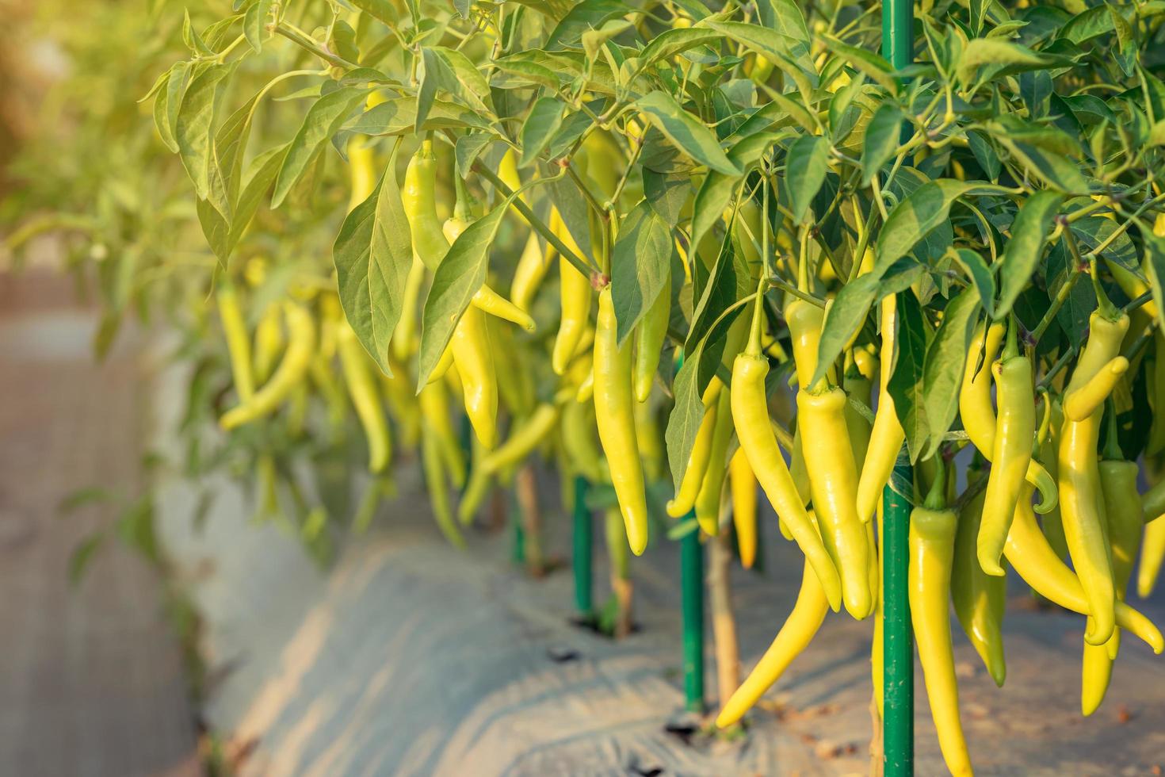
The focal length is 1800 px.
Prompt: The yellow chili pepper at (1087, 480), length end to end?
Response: approx. 13.0 cm

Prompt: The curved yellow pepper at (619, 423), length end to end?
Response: approx. 12.5 cm

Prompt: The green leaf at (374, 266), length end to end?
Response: approx. 8.9 cm

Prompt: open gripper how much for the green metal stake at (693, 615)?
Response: approx. 1.2 cm

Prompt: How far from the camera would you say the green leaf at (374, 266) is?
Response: approx. 74.1 cm

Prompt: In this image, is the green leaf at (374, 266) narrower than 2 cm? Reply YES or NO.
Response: NO

